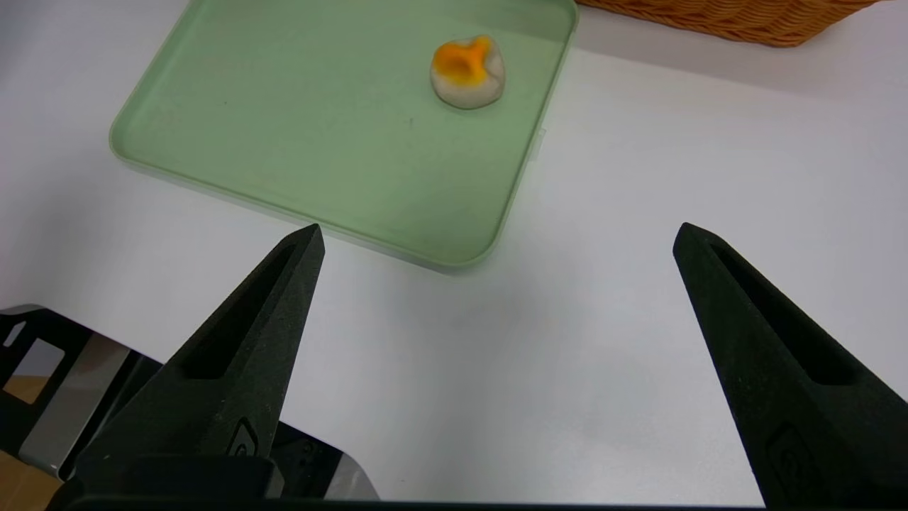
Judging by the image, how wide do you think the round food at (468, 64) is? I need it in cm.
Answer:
5.9 cm
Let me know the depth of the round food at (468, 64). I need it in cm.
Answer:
35.1 cm
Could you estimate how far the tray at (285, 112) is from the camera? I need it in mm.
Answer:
414 mm
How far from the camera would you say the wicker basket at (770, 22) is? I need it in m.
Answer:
0.341 m
